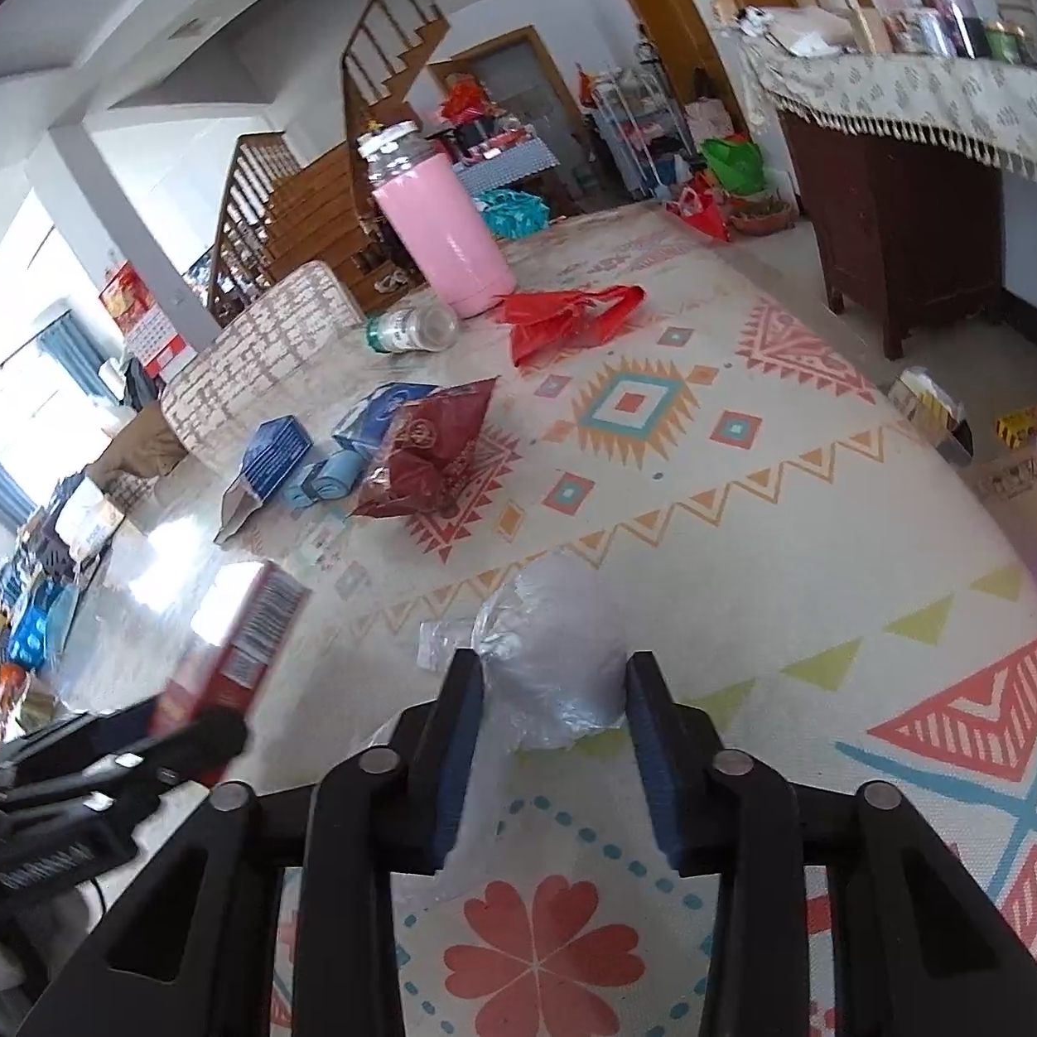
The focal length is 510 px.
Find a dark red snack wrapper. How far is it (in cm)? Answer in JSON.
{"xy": [418, 470], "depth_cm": 21.4}
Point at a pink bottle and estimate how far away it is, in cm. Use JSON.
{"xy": [427, 204], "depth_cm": 33.5}
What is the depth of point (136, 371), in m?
2.250
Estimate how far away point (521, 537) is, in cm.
20.0
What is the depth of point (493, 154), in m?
2.197
